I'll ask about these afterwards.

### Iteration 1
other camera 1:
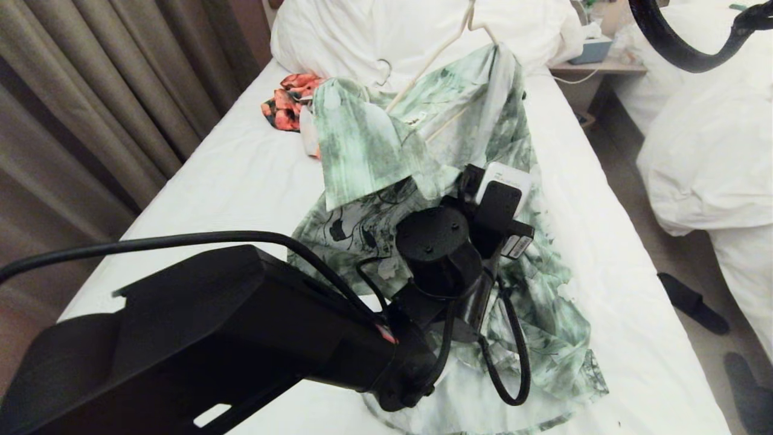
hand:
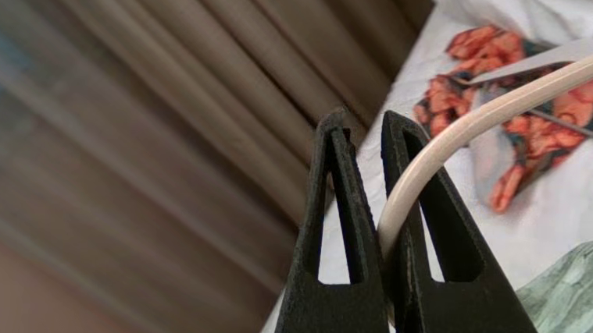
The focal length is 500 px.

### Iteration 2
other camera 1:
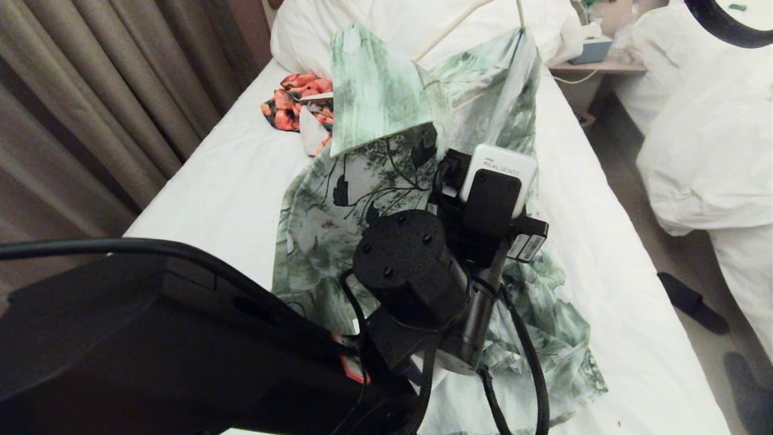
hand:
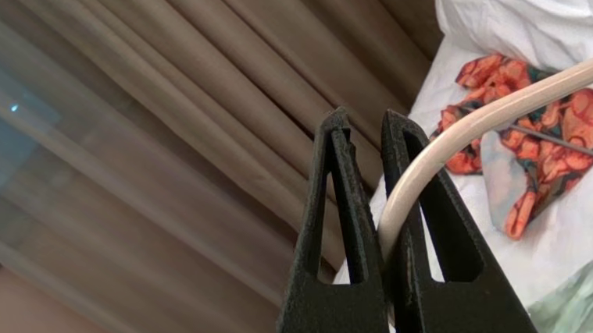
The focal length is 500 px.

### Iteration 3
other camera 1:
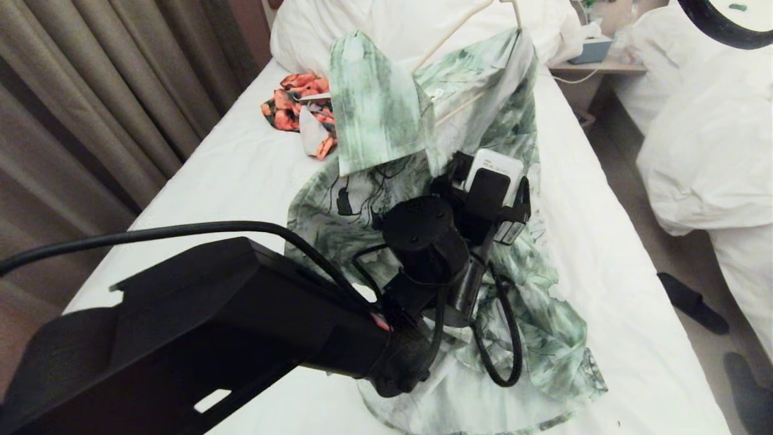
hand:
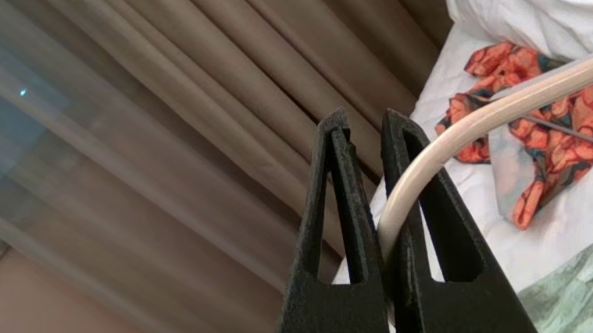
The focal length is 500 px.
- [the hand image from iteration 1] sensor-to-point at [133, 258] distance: 1.45 m
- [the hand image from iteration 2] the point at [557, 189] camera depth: 0.74 m
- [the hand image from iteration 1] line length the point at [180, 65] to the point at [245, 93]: 0.23 m
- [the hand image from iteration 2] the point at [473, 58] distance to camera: 1.11 m
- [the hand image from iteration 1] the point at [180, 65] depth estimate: 1.40 m
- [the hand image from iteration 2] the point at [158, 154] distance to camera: 1.51 m
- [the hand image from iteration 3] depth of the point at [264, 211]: 1.66 m
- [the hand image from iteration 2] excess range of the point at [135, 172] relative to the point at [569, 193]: 0.74 m
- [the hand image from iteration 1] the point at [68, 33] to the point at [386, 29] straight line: 1.06 m
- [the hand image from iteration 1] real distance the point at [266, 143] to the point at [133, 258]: 0.51 m
